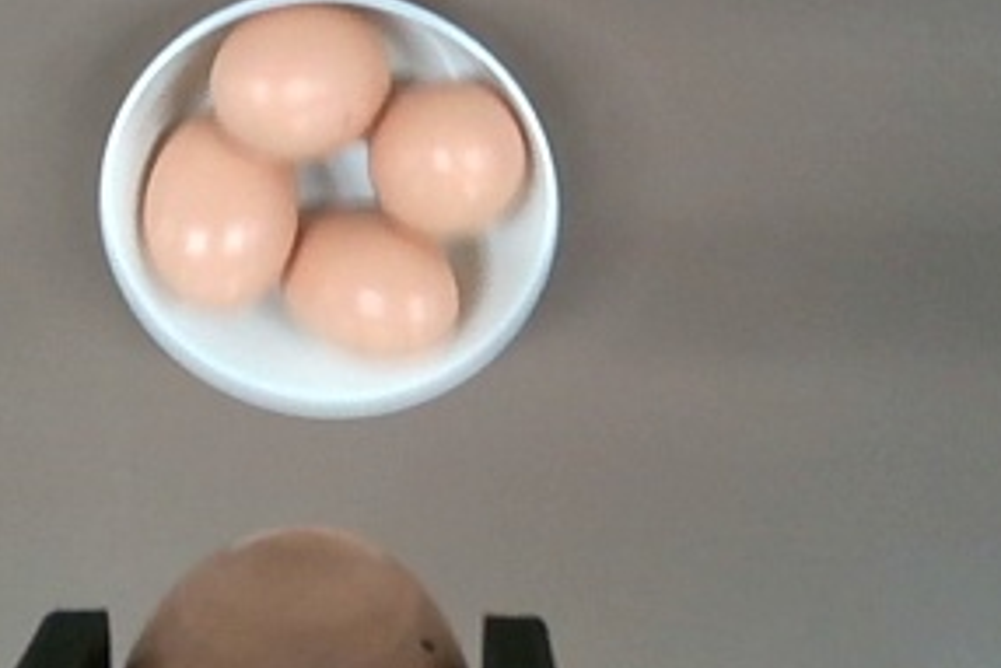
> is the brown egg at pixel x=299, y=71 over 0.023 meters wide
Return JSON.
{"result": true}
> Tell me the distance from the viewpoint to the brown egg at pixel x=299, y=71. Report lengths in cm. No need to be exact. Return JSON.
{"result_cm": 34}
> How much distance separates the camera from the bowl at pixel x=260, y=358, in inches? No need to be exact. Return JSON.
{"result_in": 15}
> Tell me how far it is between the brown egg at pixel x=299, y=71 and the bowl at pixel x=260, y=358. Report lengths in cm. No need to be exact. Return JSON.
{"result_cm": 9}
